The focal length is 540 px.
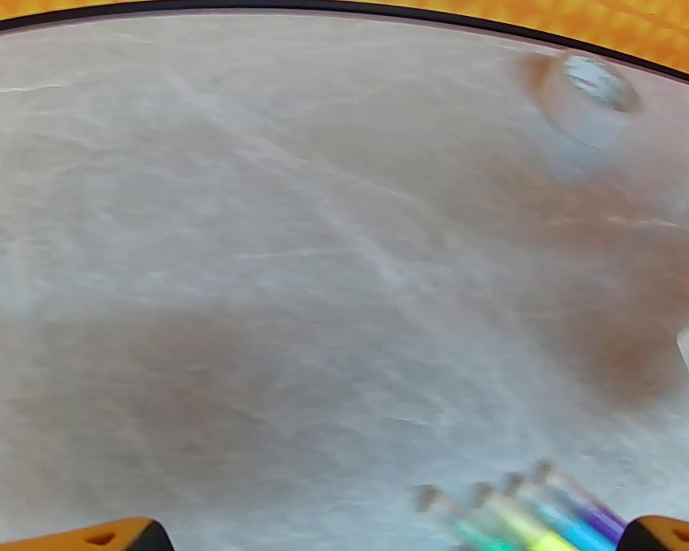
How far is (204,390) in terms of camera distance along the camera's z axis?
10.27 inches

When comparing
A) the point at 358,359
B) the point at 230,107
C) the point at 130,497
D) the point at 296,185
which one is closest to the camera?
the point at 130,497

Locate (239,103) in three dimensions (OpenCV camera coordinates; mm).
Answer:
(-77, -124, 369)

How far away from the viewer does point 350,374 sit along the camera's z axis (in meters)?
0.280

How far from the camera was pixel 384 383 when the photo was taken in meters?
0.280

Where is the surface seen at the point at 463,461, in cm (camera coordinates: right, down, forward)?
(6.1, 9.8, 26.5)

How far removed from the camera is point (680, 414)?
0.301 meters

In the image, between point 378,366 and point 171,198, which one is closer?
point 378,366

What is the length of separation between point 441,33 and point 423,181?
0.202 m

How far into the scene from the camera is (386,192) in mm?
349

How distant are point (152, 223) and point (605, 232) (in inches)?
12.54

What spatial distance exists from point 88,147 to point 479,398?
29.6cm

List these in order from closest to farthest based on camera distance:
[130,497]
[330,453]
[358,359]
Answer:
[130,497]
[330,453]
[358,359]

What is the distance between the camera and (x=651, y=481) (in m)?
0.273

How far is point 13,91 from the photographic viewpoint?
34.3 cm

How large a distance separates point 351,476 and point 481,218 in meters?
0.192

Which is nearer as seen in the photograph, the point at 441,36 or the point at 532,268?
the point at 532,268

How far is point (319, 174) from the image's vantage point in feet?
1.135

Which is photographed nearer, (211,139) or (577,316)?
(577,316)

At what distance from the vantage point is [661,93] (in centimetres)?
51.7

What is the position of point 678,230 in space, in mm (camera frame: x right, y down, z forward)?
(284, -40, 393)

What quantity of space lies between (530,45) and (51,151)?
0.455 meters

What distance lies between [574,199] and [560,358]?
0.140 meters
